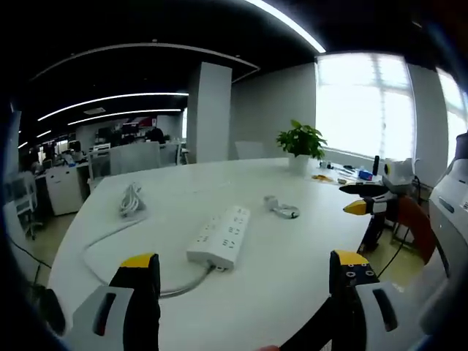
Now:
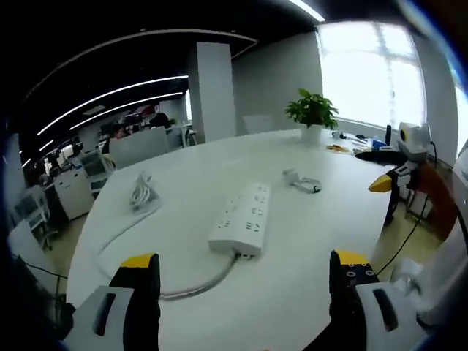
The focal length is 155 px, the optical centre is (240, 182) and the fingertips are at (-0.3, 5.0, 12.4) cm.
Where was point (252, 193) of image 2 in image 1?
[232, 214]
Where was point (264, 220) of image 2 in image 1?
[240, 239]
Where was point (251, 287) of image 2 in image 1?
[221, 296]
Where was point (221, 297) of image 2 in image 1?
[193, 302]
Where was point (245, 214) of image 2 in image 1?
[223, 232]
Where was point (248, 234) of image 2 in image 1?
[223, 249]
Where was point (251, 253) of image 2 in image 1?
[224, 266]
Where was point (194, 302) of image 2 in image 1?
[169, 303]
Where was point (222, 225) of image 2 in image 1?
[201, 239]
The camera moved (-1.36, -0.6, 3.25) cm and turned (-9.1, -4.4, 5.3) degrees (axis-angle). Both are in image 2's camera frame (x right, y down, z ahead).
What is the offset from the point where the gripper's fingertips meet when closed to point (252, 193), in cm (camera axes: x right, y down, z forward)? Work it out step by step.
Match in image 1: (232, 214)
Lens distortion: small
With the camera's turn undone = (232, 214) rotated by (9.1, 4.4, -5.3) degrees = (246, 189)
Shift in x = 246 - 252 = -6 px, too small to triangulate
Depth ≈ 35.5 cm
Right of the camera = (x - centre x) * depth / focal length = (252 - 240) * 35.5 / 155 = 2.7 cm
Down from the camera = (y - centre y) * depth / focal length = (193 - 182) * 35.5 / 155 = 2.5 cm
Offset = (right, down, depth) - fingertips = (2.7, 2.5, 35.5) - (-0.3, 5.0, 12.4) = (3.0, -2.5, 23.1) cm
Between the fingers? no
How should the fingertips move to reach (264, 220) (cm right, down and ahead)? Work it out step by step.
Match in image 1: (240, 239)
Lens distortion: small
With the camera's turn undone = (240, 239) rotated by (9.1, 4.4, -5.3) degrees = (256, 212)
Shift in x = 256 - 264 = -8 px, too small to triangulate
Depth ≈ 28.3 cm
Right of the camera ≈ 4.5 cm
Down from the camera ≈ 7.1 cm
Offset = (right, down, depth) - fingertips = (4.5, 7.1, 28.3) - (-0.3, 5.0, 12.4) = (4.8, 2.1, 15.9) cm
Between the fingers? no
